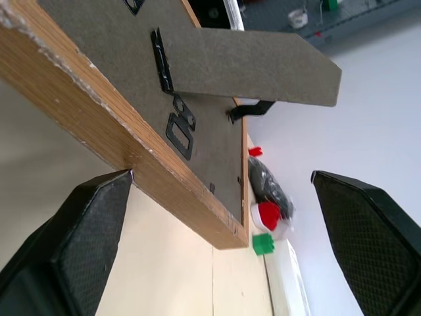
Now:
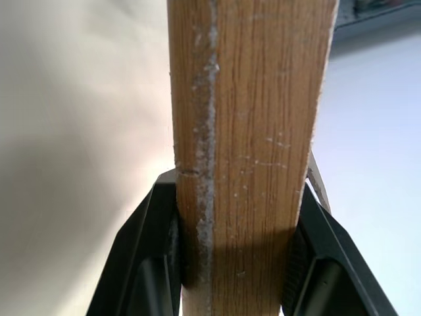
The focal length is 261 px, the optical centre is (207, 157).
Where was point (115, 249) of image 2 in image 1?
on the gripper
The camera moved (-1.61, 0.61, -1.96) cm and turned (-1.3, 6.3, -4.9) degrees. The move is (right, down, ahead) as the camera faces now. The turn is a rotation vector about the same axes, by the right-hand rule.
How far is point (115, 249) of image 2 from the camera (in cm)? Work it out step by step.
Match in image 1: it moves with the camera, so can't triangulate
Depth ≈ 5.8 cm
